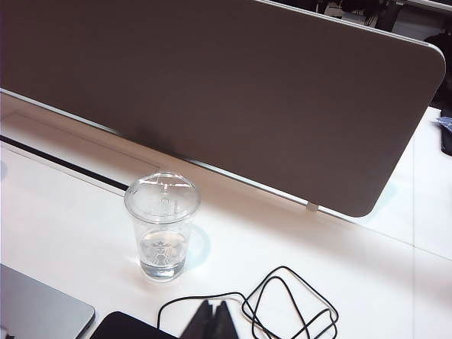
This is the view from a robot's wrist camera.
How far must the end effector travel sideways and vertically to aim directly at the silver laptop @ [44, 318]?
24.7 cm to the left and 28.8 cm down in the tool frame.
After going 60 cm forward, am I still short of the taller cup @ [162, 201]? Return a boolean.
False
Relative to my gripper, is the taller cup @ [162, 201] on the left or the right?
I'd say left.
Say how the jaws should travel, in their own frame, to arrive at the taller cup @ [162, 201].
Using the gripper's own axes, the move from the fingertips to the taller cup @ [162, 201] is 10.7 cm to the left, 17.1 cm down and 29.8 cm forward.
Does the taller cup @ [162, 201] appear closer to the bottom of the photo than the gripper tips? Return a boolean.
False.
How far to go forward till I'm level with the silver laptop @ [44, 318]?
21.0 cm more.
